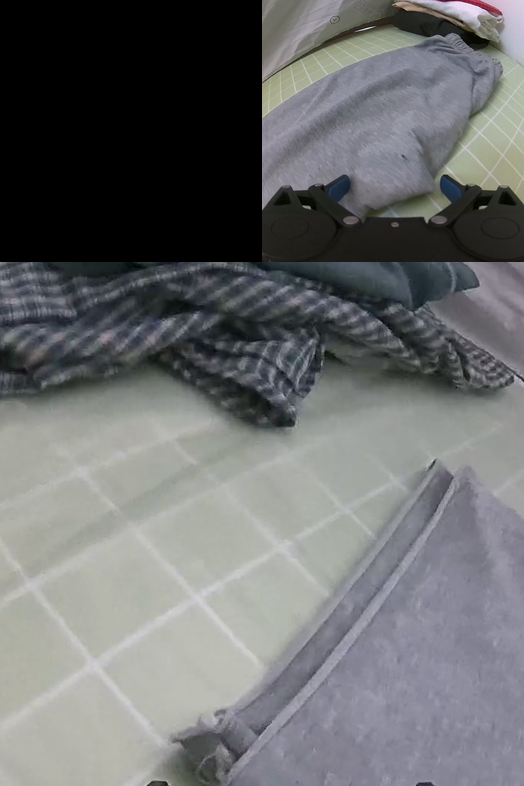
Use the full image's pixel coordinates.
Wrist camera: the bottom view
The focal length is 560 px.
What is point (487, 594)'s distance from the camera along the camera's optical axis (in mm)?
253

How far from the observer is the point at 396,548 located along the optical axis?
25.3 cm

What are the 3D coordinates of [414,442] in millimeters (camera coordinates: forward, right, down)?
(324, 88, -51)

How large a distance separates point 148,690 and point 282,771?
49 millimetres

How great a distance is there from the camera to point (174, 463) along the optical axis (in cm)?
24.3

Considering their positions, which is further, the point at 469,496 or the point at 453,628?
the point at 469,496

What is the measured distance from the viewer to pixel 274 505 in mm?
246

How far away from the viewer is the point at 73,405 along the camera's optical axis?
0.248 metres

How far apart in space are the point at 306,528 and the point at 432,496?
85 mm

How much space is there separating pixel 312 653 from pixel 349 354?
20.9cm

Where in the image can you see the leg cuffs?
[452,657]

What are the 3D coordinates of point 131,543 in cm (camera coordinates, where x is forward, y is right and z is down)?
(20.8, -4.9, 0.6)

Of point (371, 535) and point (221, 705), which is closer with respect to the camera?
point (221, 705)

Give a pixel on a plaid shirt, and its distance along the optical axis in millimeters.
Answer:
[6,316], 227 millimeters

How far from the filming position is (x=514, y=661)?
0.232 meters

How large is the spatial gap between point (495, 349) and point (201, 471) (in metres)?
0.369

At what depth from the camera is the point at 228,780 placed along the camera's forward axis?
148mm

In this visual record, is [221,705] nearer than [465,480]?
Yes

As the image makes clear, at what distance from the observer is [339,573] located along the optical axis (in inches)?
9.15
